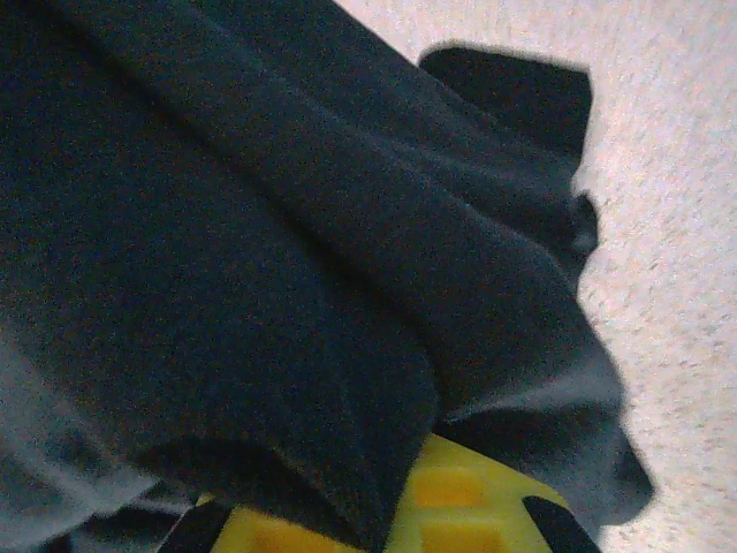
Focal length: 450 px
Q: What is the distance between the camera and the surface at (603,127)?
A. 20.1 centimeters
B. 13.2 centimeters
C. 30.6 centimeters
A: C
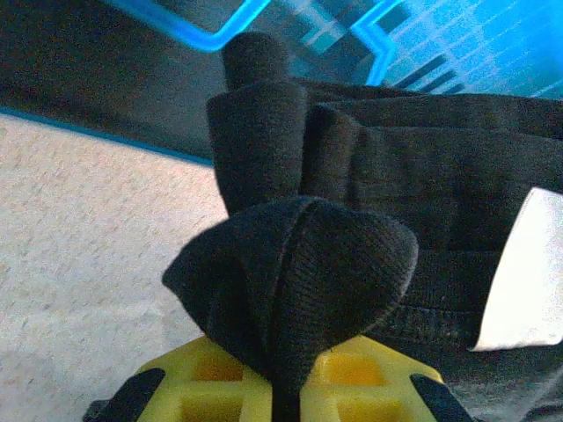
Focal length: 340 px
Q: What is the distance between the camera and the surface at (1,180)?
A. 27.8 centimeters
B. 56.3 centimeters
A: A
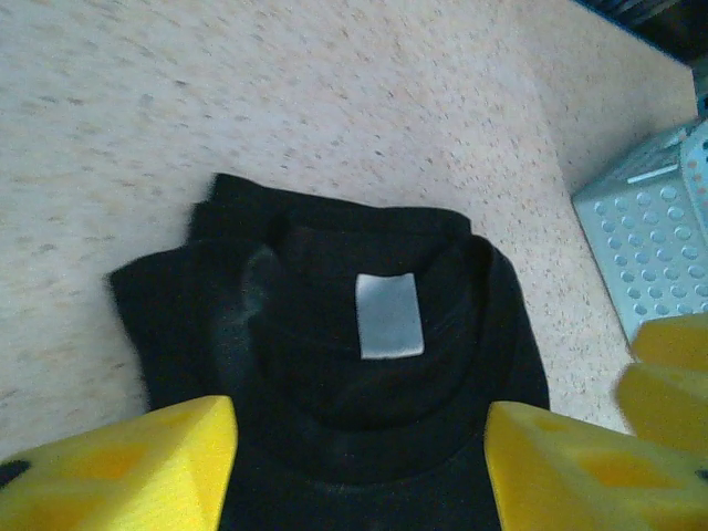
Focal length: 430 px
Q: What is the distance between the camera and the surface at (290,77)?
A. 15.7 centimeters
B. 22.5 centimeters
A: B
